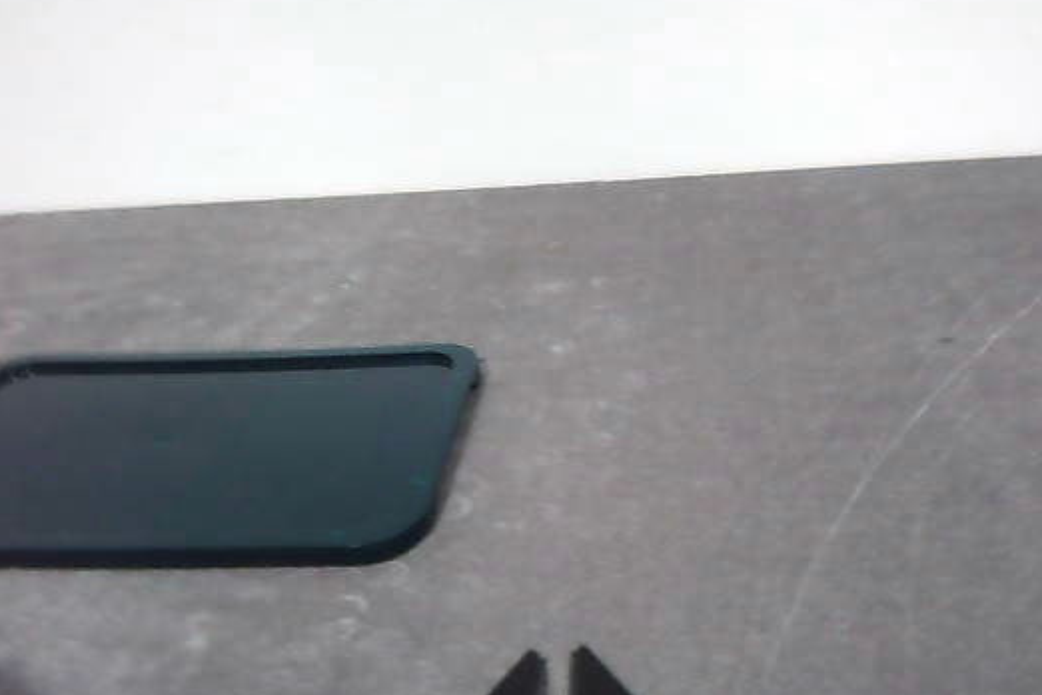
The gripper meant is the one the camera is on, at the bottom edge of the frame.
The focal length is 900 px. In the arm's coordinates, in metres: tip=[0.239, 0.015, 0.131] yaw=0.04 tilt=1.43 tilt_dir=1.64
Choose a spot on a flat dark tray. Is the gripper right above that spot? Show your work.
Flat dark tray: at (178, 454)
Spot straight below the gripper: below the image
Offset right in the image ≈ -0.181 m
Offset up in the image ≈ 0.257 m
Image right, in the arm's axes = (cos(yaw), sin(yaw)) = (cos(0.04), sin(0.04)) = (0.999, 0.040)
Image up, in the arm's axes = (-sin(yaw), cos(yaw)) = (-0.040, 0.999)
Move = offset right * image right + offset up * image up = -0.181 * (0.999, 0.040) + 0.257 * (-0.040, 0.999) = (-0.191, 0.250) m
Target = tip + move = (0.239, 0.015) + (-0.191, 0.250) = (0.048, 0.265) m
Distance to move = sqrt((-0.191)^2 + 0.250^2) = 0.315 m
Lined up (within 0.02 m)? 0.315 >= 0.02, so no
